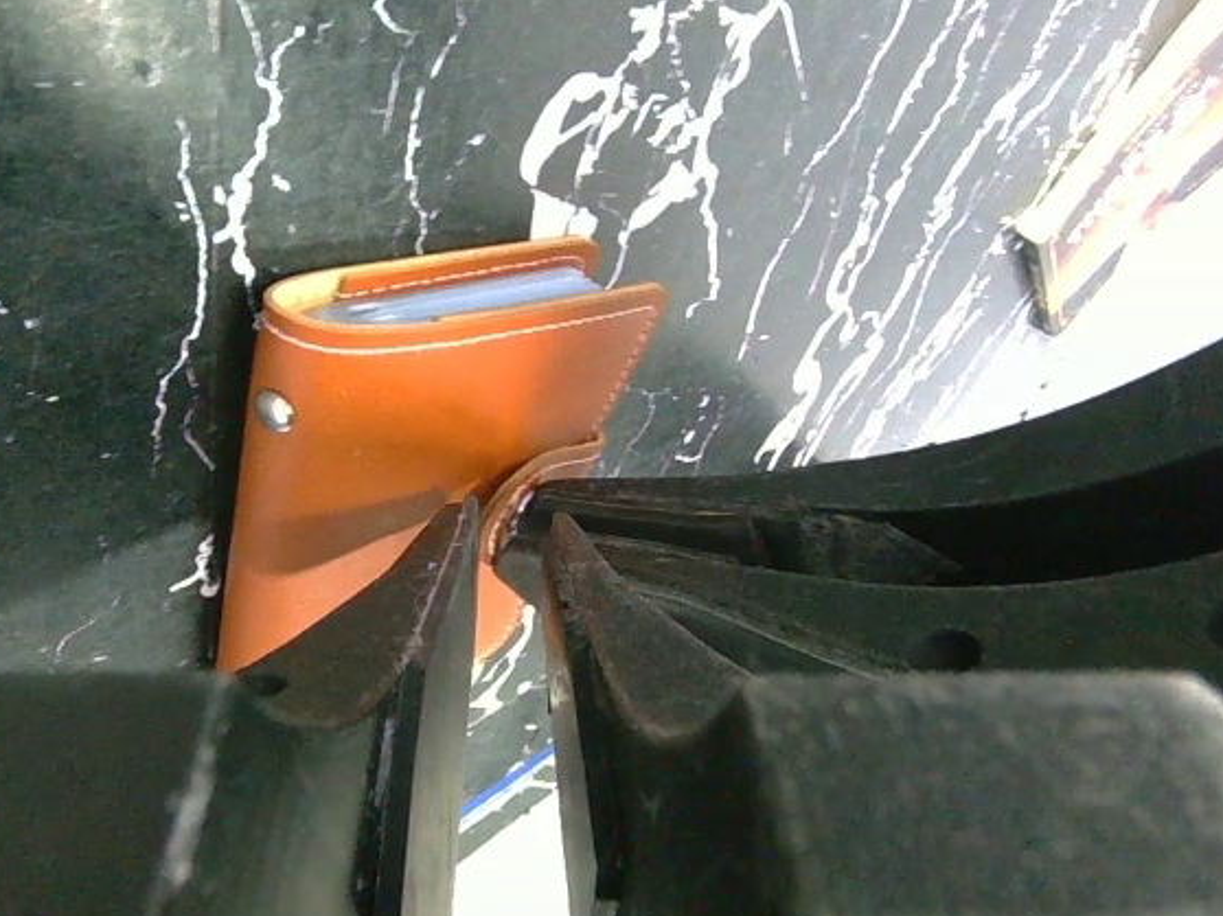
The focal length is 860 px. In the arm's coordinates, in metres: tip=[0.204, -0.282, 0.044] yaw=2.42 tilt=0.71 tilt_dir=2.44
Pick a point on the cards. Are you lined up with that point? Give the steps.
Cards: pixel (467, 294)
Spot straight below the gripper: (467, 479)
Offset right in the picture ≈ 0.010 m
Offset up in the picture ≈ 0.031 m
Picture right, in the arm's axes = (cos(yaw), sin(yaw)) = (cos(2.42), sin(2.42)) = (-0.751, 0.661)
Picture up, in the arm's axes = (-sin(yaw), cos(yaw)) = (-0.661, -0.751)
Move = offset right · picture right + offset up · picture up = 0.010 · (-0.751, 0.661) + 0.031 · (-0.661, -0.751) = (-0.028, -0.017) m
New position = tip + move = (0.204, -0.282) + (-0.028, -0.017) = (0.176, -0.299) m
Distance to move = √((-0.028)² + (-0.017)²) = 0.033 m
Lined up (within 0.02 m)? 0.033 ≥ 0.02, so no
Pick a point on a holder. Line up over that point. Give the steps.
Holder: pixel (424, 404)
Spot straight below the gripper: (467, 479)
Offset right in the picture ≈ -0.006 m
Offset up in the picture ≈ 0.024 m
Picture right, in the arm's axes = (cos(yaw), sin(yaw)) = (cos(2.42), sin(2.42)) = (-0.751, 0.661)
Picture up, in the arm's axes = (-sin(yaw), cos(yaw)) = (-0.661, -0.751)
Move = offset right · picture right + offset up · picture up = -0.006 · (-0.751, 0.661) + 0.024 · (-0.661, -0.751) = (-0.011, -0.022) m
New position = tip + move = (0.204, -0.282) + (-0.011, -0.022) = (0.193, -0.304) m
Distance to move = √((-0.011)² + (-0.022)²) = 0.025 m
Lined up already (within 0.02 m)? 0.025 ≥ 0.02, so no
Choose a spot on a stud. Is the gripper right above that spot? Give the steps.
Stud: pixel (279, 410)
Spot straight below the gripper: (467, 479)
Offset right in the picture ≈ -0.026 m
Offset up in the picture ≈ 0.033 m
Picture right, in the arm's axes = (cos(yaw), sin(yaw)) = (cos(2.42), sin(2.42)) = (-0.751, 0.661)
Picture up, in the arm's axes = (-sin(yaw), cos(yaw)) = (-0.661, -0.751)
Move = offset right · picture right + offset up · picture up = -0.026 · (-0.751, 0.661) + 0.033 · (-0.661, -0.751) = (-0.002, -0.042) m
New position = tip + move = (0.204, -0.282) + (-0.002, -0.042) = (0.202, -0.324) m
Distance to move = √((-0.002)² + (-0.042)²) = 0.042 m
Lined up (within 0.02 m)? 0.042 ≥ 0.02, so no
